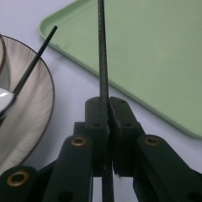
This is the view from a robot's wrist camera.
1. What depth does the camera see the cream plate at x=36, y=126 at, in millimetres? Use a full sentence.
The cream plate at x=36, y=126 lies at roughly 164 mm from the camera.
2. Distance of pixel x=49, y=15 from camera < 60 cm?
yep
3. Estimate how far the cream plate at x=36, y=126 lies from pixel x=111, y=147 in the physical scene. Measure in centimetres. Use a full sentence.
Pixel x=111, y=147 and the cream plate at x=36, y=126 sit about 10.2 cm from each other.
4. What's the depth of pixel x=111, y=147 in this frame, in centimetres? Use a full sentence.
Pixel x=111, y=147 is at a depth of 8.4 cm.
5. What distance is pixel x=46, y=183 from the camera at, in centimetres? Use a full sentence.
The depth of pixel x=46, y=183 is 6.0 cm.
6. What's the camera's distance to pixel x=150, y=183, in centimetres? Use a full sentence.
From where the picture was taken, pixel x=150, y=183 is about 6.2 cm away.
